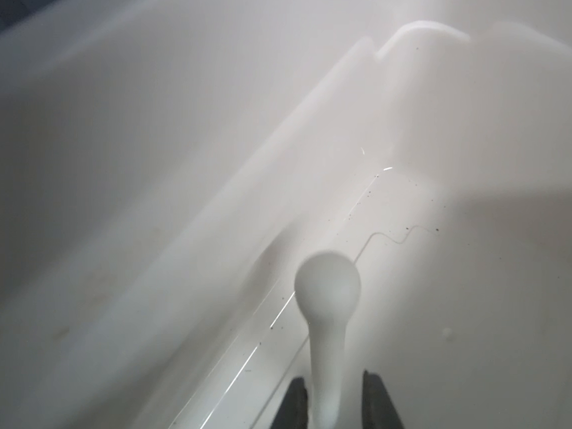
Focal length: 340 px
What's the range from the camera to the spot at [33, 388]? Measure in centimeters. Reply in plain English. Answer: 8.1 centimetres.
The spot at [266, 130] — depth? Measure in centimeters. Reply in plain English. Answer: 10.6 centimetres or so.
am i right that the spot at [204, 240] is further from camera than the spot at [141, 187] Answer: Yes
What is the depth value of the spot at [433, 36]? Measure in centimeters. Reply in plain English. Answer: Its depth is about 15.8 centimetres.
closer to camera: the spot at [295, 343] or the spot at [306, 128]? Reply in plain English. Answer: The spot at [306, 128] is the nearer one.
